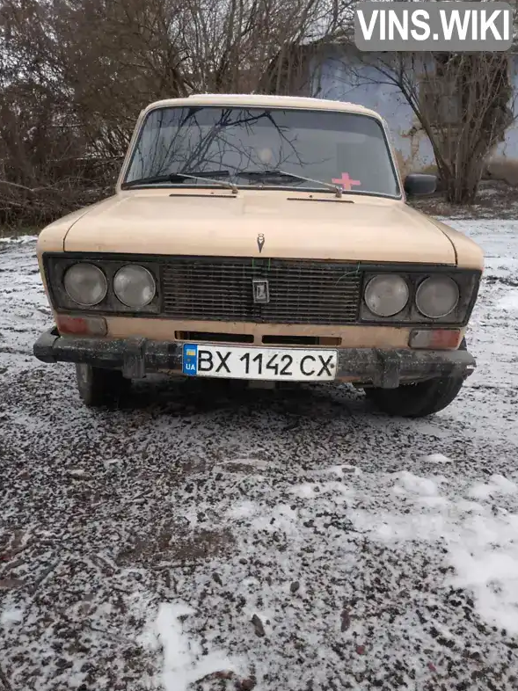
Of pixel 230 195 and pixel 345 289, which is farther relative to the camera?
pixel 230 195

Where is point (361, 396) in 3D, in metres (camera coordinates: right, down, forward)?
(0.62, 0.31, 3.44)

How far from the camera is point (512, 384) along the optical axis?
3574 millimetres

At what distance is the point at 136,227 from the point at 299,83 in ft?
40.4

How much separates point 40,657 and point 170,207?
75.1 inches

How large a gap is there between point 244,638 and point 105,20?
11.3 meters

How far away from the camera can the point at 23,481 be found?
235 cm

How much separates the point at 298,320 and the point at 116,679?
1.48m

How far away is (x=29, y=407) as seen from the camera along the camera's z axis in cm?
308

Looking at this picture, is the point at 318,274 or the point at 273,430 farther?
the point at 273,430

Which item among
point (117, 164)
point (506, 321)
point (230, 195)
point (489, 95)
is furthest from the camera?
point (489, 95)

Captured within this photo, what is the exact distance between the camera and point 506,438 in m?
2.85

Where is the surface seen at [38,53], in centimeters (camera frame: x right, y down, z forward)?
(-396, -525, 1015)

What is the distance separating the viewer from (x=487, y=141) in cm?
1351

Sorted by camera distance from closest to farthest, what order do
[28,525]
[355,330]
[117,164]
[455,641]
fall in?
[455,641] → [28,525] → [355,330] → [117,164]

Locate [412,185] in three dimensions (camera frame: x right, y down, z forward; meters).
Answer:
(1.01, -1.05, 3.72)

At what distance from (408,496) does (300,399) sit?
42.8 inches

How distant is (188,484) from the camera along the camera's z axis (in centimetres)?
234

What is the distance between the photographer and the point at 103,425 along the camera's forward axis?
288 centimetres

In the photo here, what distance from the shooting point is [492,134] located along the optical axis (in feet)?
44.1

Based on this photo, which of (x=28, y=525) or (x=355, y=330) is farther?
(x=355, y=330)

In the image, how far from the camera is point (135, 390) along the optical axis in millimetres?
3309

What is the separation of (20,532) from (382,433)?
1739 mm
